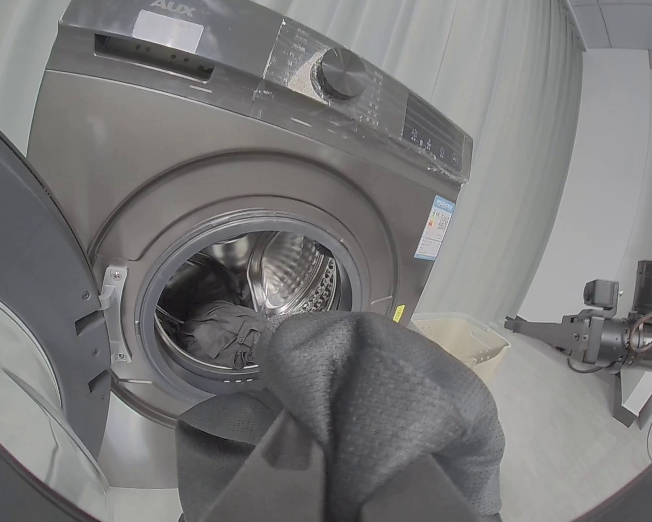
**Question:** please estimate depth for the spot at (314, 206)
Measure in metres. Reply in plain English.
**Answer:** Roughly 0.309 m.

**Question:** Distance from the spot at (288, 56) to the spot at (466, 38)? Measure in metres. Reply in plain English.
**Answer:** Best guess: 1.079 m.

**Question:** Checking: how far is the spot at (259, 12) from my camera right now? Measure in metres. Reply in plain English.
**Answer:** 0.181 m.

**Question:** In three-dimensional space, how far apart are the spot at (314, 206) and the spot at (168, 400)? Measure in metres. Reply in plain English.
**Answer:** Somewhere around 0.348 m.

**Question:** Can you tell me whether the spot at (141, 379) or the spot at (288, 56) is closer to the camera? Reply in plain English.
**Answer:** The spot at (288, 56) is nearer the lens.

**Question:** What's the range from the camera to the spot at (466, 38)? Measure in metres. Reply in plain English.
**Answer:** That's 0.734 m.

